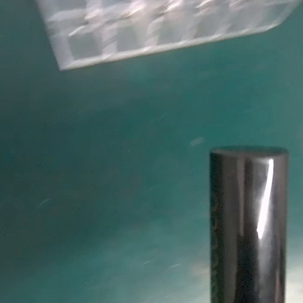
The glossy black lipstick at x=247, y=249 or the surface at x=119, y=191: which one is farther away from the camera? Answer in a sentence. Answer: That's the surface at x=119, y=191.
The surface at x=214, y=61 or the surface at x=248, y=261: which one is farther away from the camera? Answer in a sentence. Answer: That's the surface at x=214, y=61.
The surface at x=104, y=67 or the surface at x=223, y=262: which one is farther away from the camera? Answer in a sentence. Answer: That's the surface at x=104, y=67.
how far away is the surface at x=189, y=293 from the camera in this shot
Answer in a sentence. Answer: Its depth is about 18.6 cm.
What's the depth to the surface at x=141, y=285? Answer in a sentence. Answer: Its depth is about 18.5 cm.
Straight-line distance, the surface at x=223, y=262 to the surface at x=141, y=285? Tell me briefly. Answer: Best guess: 12.2 cm.
